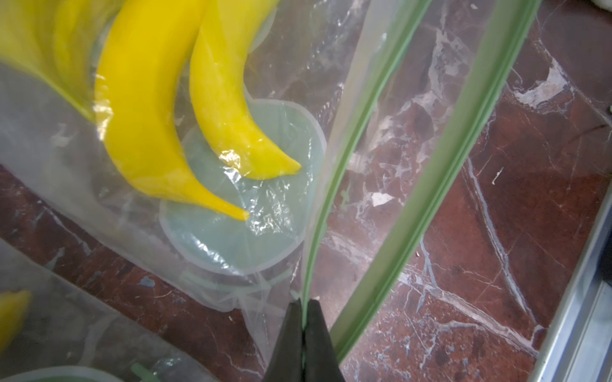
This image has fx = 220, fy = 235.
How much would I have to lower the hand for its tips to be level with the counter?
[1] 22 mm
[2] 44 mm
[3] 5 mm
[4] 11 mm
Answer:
2
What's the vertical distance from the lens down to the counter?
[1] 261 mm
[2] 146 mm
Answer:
2
